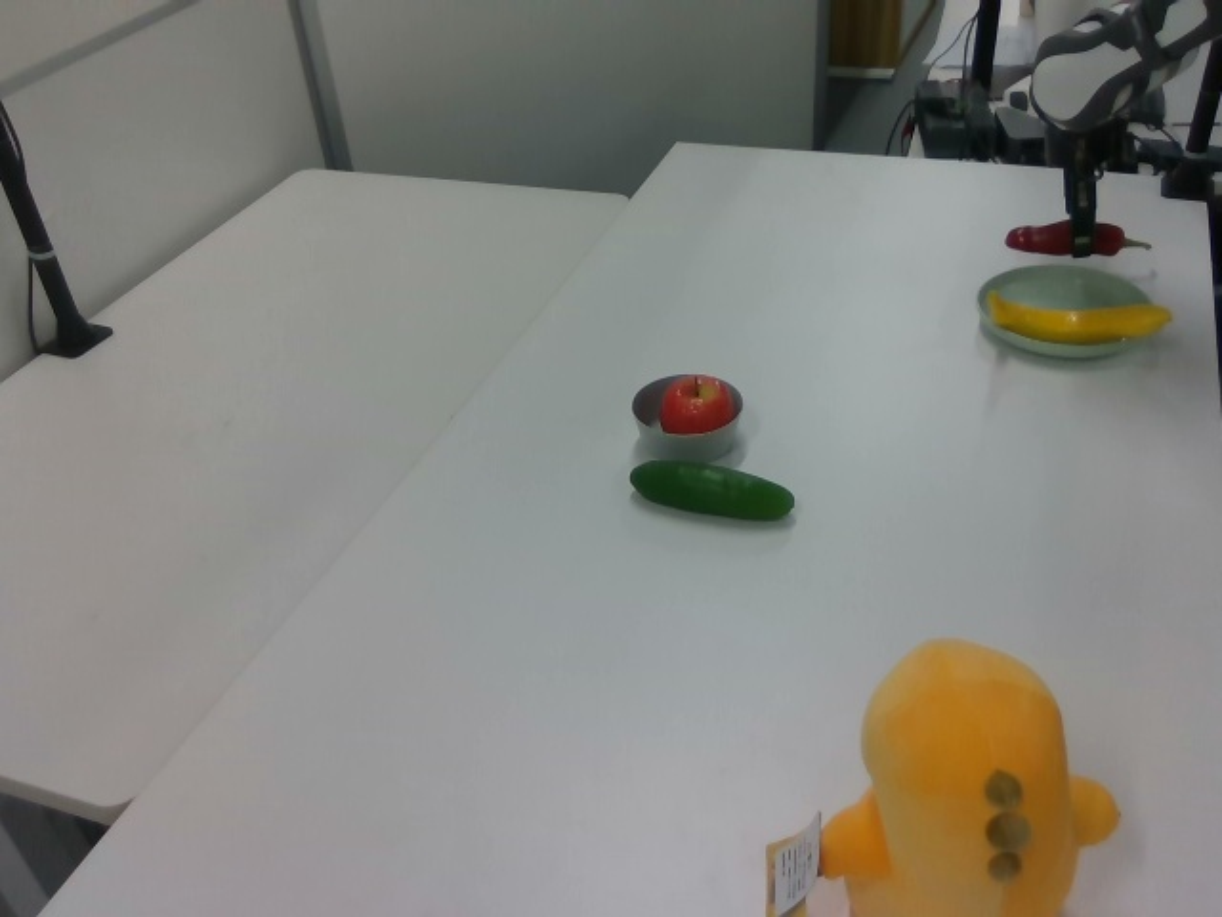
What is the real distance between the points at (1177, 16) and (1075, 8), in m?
0.20
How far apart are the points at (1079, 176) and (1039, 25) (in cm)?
18.5
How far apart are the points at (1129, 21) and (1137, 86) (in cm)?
10.2
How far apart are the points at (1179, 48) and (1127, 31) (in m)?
0.05
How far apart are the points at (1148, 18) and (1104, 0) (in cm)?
15.9
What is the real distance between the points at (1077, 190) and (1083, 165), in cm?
2.9
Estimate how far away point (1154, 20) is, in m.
1.07
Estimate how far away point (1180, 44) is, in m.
1.07
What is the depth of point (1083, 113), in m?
1.18
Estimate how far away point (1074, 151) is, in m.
1.35
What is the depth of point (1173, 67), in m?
1.19
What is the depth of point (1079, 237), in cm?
142.1
